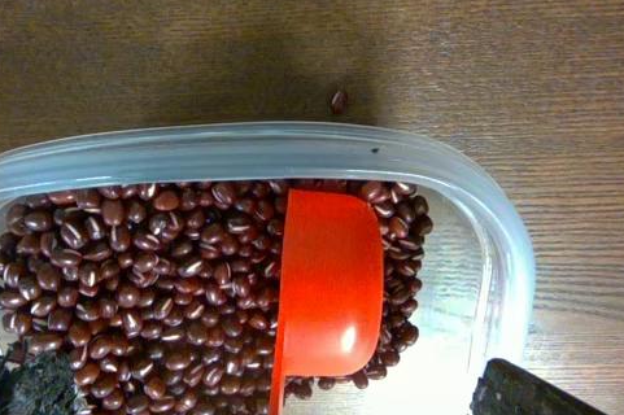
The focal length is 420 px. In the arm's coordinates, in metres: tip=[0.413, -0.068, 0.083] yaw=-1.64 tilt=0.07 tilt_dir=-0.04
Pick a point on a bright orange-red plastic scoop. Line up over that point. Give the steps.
Bright orange-red plastic scoop: at (331, 253)
Going straight down, the gripper lands at: (280, 329)
Gap right in the picture ≈ 0.013 m
Gap up in the picture ≈ 0.019 m
Picture right, in the arm's axes = (cos(yaw), sin(yaw)) = (cos(-1.64), sin(-1.64)) = (-0.069, -0.998)
Picture up, in the arm's axes = (-sin(yaw), cos(yaw)) = (0.998, -0.069)
Move = gap right × picture right + gap up × picture up = 0.013 × (-0.069, -0.998) + 0.019 × (0.998, -0.069) = (0.018, -0.014) m
Goal = tip + move = (0.413, -0.068) + (0.018, -0.014) = (0.431, -0.082) m
Distance to move = √(0.018² + (-0.014)²) = 0.023 m
Already lined up (within 0.02 m)? 0.023 ≥ 0.02, so no
